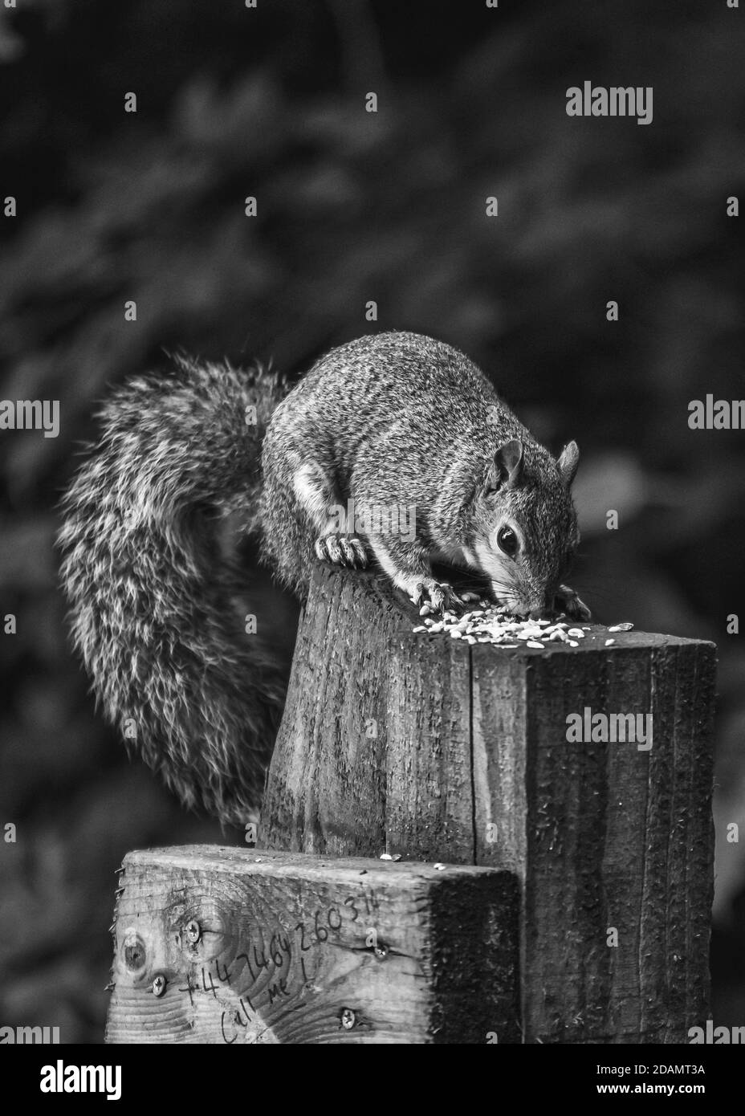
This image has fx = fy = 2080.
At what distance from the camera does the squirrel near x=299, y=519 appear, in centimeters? 100.4 cm or so.
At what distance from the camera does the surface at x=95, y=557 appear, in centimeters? 101.1 cm or so.
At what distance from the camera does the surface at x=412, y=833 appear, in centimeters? 75.6 cm or so.
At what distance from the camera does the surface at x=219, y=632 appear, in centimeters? 97.6 cm or so.
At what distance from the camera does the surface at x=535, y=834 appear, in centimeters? 72.7 cm or so.
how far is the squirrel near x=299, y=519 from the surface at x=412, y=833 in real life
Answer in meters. 0.279 m or so.
